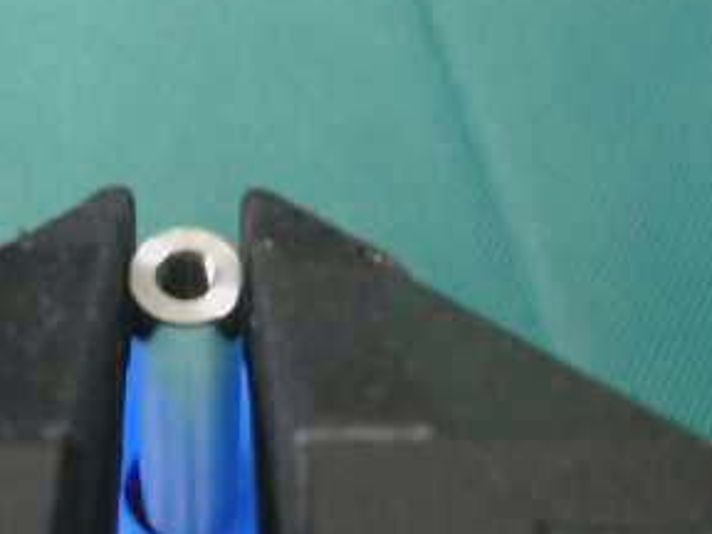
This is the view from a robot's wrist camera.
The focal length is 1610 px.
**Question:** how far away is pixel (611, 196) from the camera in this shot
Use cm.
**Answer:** 27.4 centimeters

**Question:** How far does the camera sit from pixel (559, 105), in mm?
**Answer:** 282 millimeters

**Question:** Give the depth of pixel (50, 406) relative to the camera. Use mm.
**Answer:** 101 millimeters

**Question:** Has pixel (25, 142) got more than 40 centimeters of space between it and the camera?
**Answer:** No

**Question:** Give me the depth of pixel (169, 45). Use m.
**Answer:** 0.282 meters

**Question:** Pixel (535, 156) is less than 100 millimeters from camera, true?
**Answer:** No

